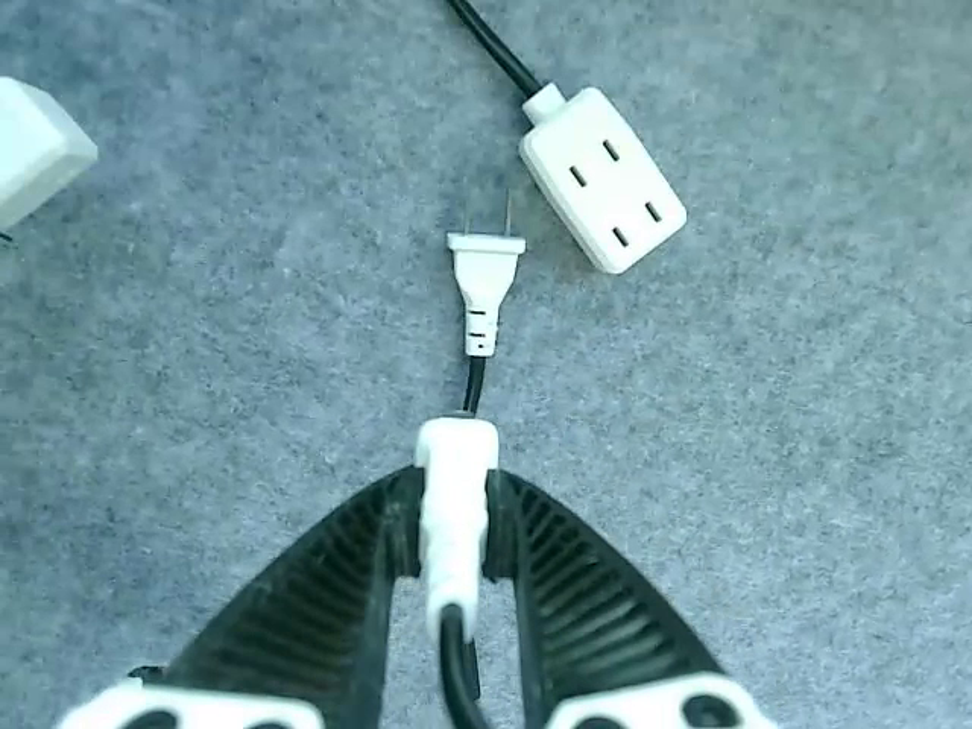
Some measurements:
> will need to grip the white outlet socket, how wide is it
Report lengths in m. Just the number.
0.031
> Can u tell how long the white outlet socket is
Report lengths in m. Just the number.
0.057
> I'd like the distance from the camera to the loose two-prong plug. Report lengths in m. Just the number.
0.214
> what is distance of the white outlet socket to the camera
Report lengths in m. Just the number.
0.202
